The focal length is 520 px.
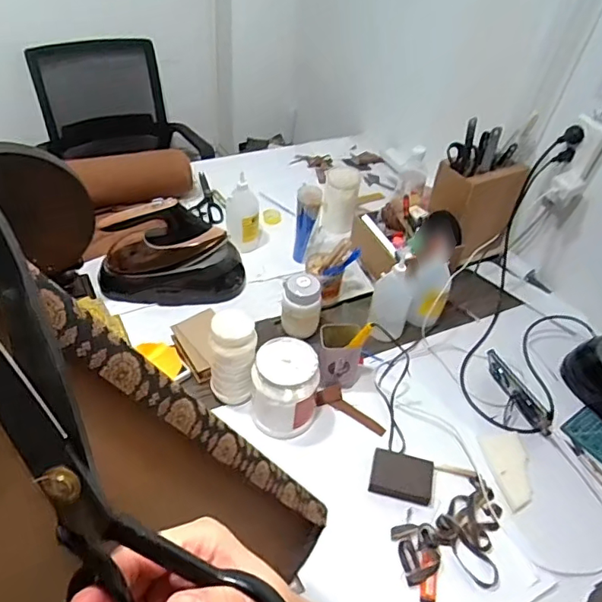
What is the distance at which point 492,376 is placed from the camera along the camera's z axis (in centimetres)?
102.4

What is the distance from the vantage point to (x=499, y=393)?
39.56 inches

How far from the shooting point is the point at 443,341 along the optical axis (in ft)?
3.668

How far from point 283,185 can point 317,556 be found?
1.032 meters

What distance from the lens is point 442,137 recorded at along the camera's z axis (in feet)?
4.709

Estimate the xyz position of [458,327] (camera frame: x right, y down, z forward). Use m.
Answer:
(0.349, 0.058, 1.160)

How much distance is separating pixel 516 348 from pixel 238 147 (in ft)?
5.012

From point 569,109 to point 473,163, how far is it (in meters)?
0.205

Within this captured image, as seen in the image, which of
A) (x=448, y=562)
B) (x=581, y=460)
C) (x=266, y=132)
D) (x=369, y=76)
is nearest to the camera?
(x=448, y=562)

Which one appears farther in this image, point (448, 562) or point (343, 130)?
point (343, 130)

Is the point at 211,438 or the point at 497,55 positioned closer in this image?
the point at 211,438

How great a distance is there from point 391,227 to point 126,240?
60.0 cm

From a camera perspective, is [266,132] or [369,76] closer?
[369,76]

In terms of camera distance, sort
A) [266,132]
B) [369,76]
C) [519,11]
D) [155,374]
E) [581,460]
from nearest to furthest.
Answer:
1. [155,374]
2. [581,460]
3. [519,11]
4. [369,76]
5. [266,132]

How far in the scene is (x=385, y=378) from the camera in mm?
1012

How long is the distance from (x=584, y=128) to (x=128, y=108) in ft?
5.351

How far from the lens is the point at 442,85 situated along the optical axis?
143.2 cm

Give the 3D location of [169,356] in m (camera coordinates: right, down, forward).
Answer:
(-0.249, 0.105, 0.995)

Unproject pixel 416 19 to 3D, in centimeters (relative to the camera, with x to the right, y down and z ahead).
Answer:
(34.0, -82.6, 153.8)

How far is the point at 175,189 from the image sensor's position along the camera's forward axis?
1.354m

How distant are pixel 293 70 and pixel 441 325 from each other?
1.352 metres

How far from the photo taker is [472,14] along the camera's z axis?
132.6 cm

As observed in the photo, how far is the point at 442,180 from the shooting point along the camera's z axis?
119.3cm
